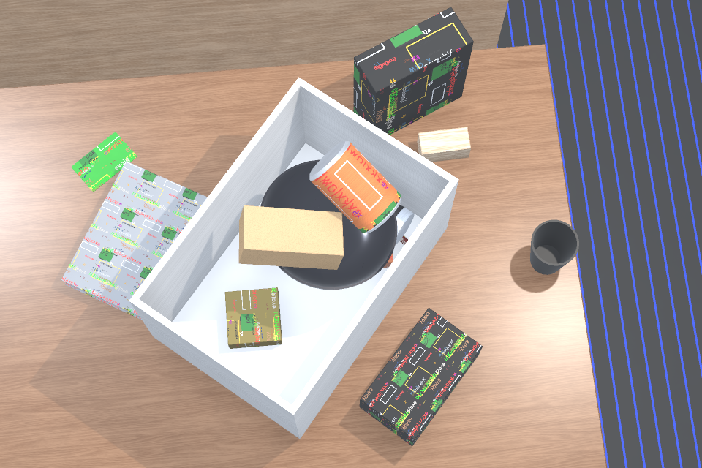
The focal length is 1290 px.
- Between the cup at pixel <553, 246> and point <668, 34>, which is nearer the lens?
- the cup at pixel <553, 246>
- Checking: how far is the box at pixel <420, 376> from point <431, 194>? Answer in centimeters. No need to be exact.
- about 25 cm
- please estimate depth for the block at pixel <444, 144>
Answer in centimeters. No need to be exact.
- about 191 cm
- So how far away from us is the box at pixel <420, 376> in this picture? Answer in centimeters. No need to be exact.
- about 178 cm
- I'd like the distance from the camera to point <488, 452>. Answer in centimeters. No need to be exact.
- about 182 cm
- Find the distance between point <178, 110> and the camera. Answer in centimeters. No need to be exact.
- about 197 cm
